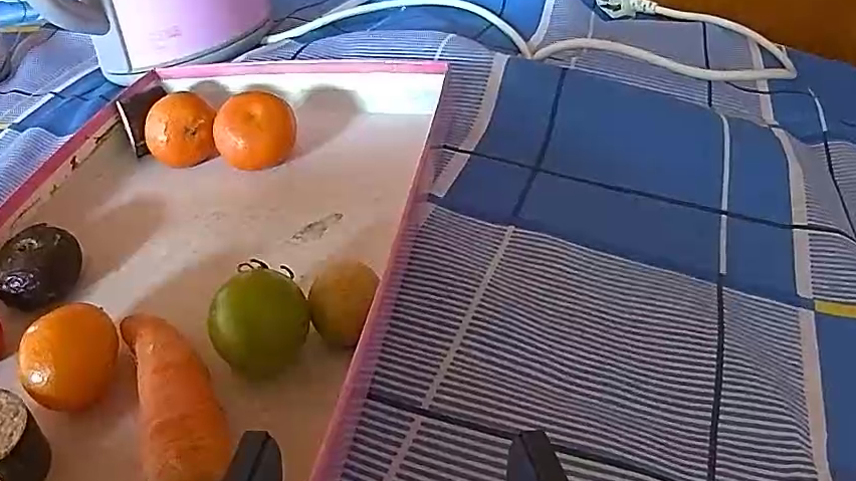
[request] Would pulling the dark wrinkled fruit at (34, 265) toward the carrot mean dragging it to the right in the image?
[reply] Yes.
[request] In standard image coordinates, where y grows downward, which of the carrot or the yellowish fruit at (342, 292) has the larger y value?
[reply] The carrot.
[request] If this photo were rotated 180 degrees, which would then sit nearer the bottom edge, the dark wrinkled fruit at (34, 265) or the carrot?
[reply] The dark wrinkled fruit.
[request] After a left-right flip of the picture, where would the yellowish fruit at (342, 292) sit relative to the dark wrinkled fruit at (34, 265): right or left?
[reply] Left.
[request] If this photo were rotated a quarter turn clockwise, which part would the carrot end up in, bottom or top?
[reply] Top.
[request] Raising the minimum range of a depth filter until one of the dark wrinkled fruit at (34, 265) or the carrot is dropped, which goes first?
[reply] The carrot.
